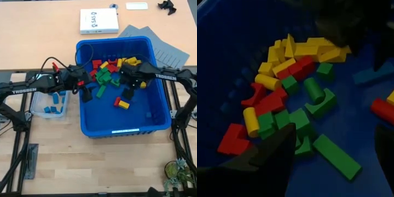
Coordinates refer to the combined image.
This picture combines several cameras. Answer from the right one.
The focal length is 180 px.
- nearer item, the red cylinder at <388, 112> vs the surface at <350, 77>: The red cylinder at <388, 112>.
- nearer item, the surface at <324, 126> vs the surface at <275, 137>: The surface at <275, 137>.
- range to the surface at <219, 10>: 38.0 cm.
- distance from camera to the surface at <221, 63>: 39.7 cm.
- the surface at <358, 84> camera depth: 37.8 cm.
